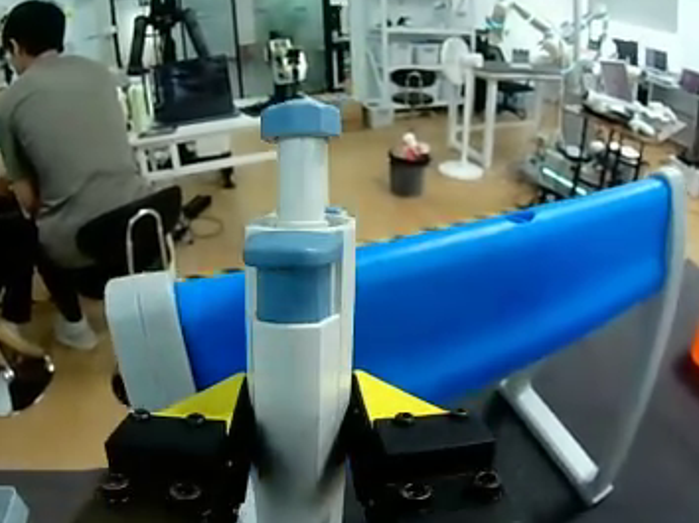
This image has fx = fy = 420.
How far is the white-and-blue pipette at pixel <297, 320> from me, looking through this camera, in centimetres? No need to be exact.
8
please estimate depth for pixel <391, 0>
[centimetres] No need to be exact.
389
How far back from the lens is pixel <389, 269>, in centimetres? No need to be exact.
14
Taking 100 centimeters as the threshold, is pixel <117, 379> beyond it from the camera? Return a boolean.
True
